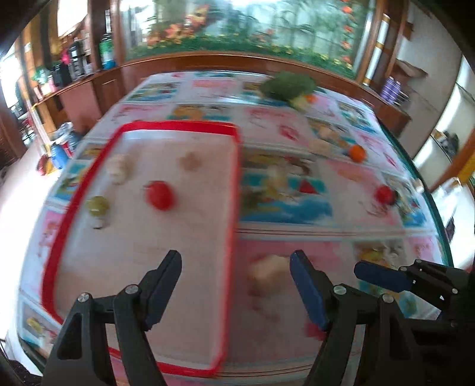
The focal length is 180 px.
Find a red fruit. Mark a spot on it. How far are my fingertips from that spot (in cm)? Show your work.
Where the fingertips would meet: pixel (234, 251), depth ≈ 13.1 cm
Red fruit: pixel (159, 194), depth ≈ 17.4 cm
Ahead = object depth - fingertip depth = 17.4 - 13.1 = 4.3 cm
Right of the fingertips ≈ -7.6 cm
Down from the fingertips ≈ -4.5 cm
Distance = √(ahead² + right² + down²) = √(4.3² + (-7.6)² + (-4.5)²) = 9.8 cm
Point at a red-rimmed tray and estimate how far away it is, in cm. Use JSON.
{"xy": [236, 166], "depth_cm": 19.7}
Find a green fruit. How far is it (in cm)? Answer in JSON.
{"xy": [97, 206], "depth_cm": 16.5}
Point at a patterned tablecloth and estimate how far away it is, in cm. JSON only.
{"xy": [297, 240], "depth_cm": 18.7}
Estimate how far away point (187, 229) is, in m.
0.181
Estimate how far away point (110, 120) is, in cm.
28.7
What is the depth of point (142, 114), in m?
0.309
